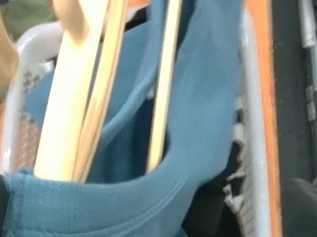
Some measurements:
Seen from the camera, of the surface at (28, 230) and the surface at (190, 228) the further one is the surface at (190, 228).
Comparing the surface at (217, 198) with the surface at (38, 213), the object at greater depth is the surface at (217, 198).
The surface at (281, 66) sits 61 cm from the camera.
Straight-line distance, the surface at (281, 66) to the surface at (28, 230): 52 cm.
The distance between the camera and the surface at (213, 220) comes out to 43 cm.
